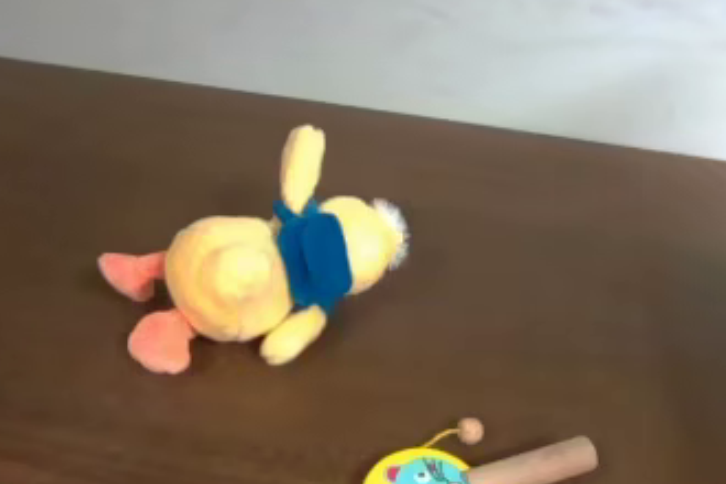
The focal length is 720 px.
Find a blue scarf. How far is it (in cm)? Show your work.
Pixel: (313, 234)
Endpoints: (305, 207), (322, 309)
Size in pixels = sqrt((322 - 305)^2 + (309 - 207)^2) = 103 px
True size ≈ 5.2 cm
Depth = focal length * true size / size in pixels = 720 * 5.2 / 103 = 36.3 cm
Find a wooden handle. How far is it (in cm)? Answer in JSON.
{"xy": [522, 474], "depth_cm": 29.6}
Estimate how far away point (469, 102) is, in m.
0.60
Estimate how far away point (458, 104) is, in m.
0.61
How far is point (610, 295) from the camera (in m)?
0.42
